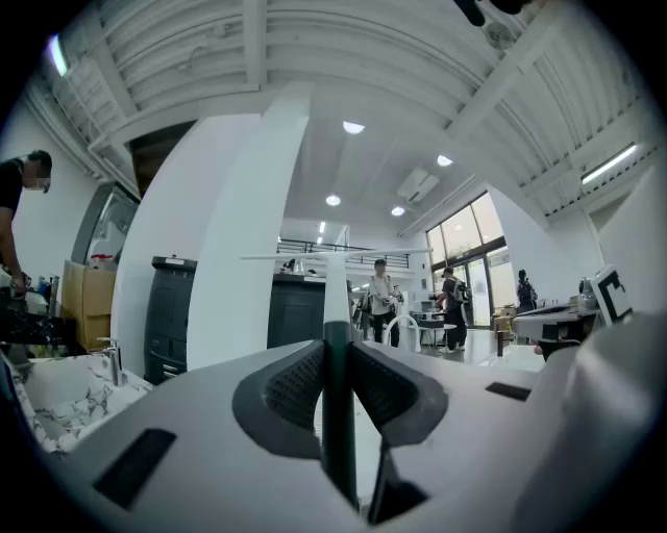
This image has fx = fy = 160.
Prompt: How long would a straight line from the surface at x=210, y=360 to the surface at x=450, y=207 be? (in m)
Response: 7.122

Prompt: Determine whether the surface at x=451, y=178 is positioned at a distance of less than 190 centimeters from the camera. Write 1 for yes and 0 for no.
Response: 0

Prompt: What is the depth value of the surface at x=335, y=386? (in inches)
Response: 3.7

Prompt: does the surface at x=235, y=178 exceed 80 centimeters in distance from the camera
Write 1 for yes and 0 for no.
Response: 0

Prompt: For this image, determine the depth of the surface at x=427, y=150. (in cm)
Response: 361.1

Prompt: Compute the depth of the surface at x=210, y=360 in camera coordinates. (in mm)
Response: 348

